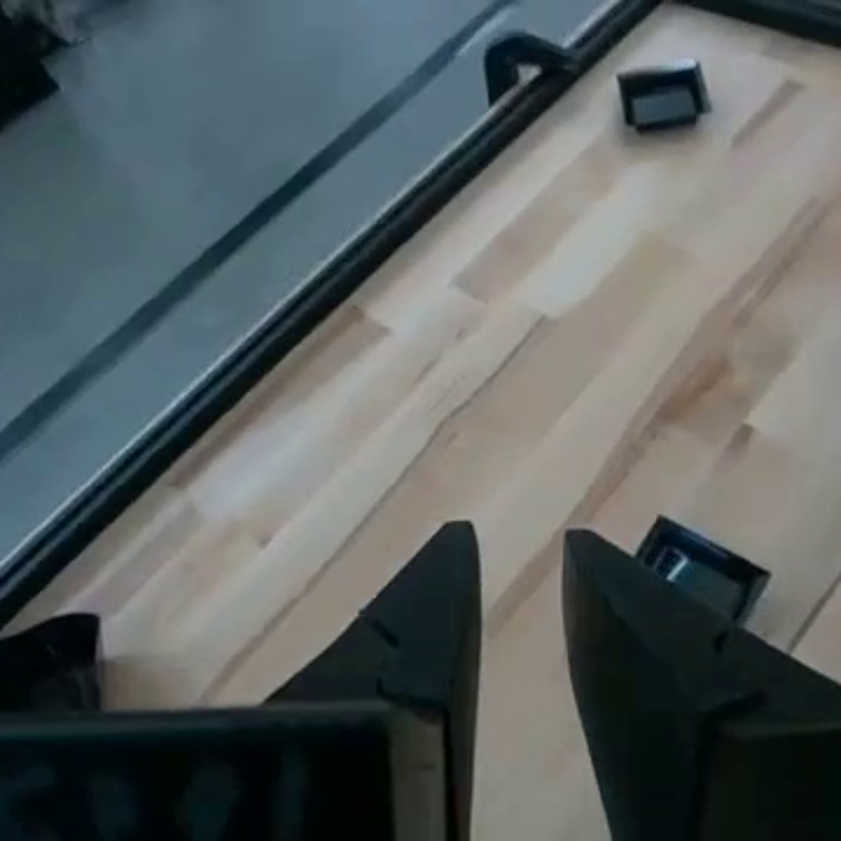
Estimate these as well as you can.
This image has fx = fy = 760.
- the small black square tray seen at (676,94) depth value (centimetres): 56.7
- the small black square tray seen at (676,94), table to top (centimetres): 2.1
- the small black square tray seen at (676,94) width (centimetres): 6.1
